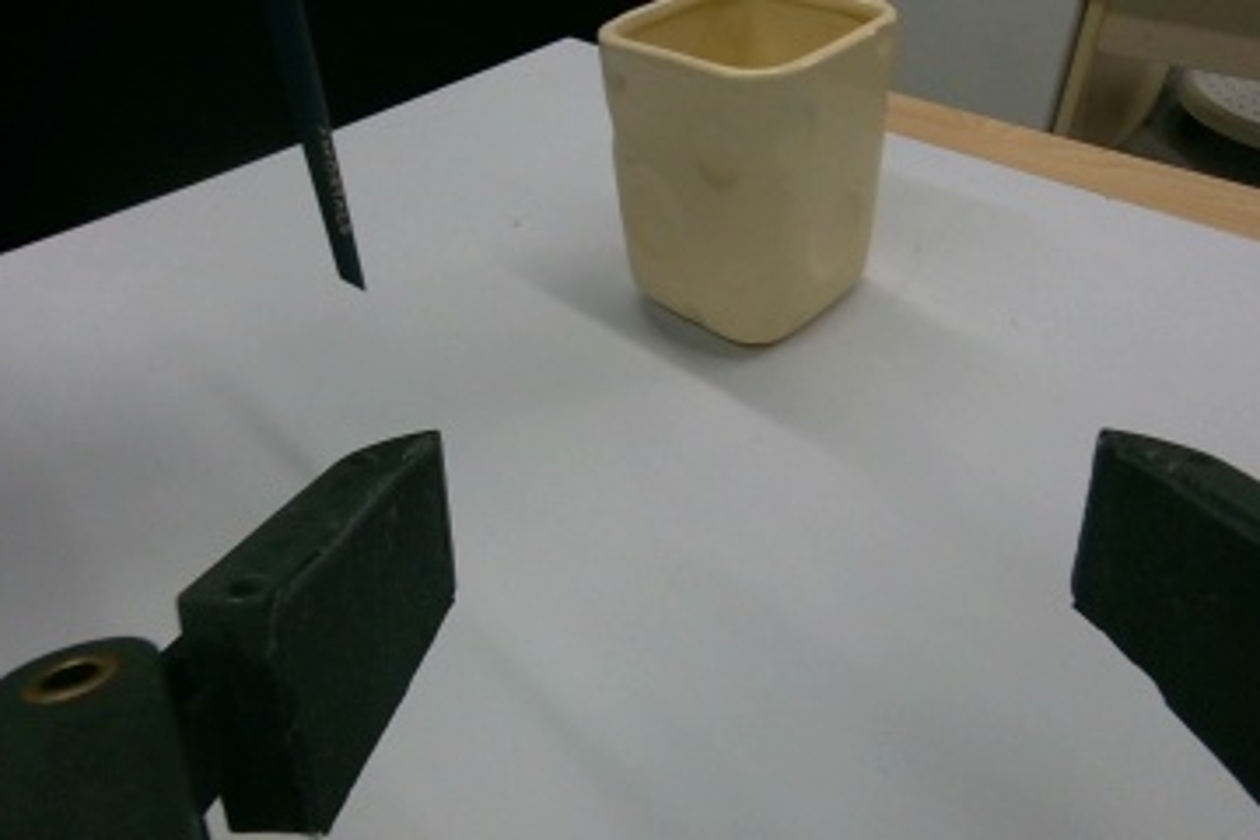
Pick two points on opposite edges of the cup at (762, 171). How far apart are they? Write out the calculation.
Physical size ≈ 9.4 cm
Opposite edges: (617, 171), (876, 171)
Size in pixels = 876 - 617 = 259 px
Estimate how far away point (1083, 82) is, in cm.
129.6
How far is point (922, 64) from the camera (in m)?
1.424
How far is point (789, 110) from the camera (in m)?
0.231
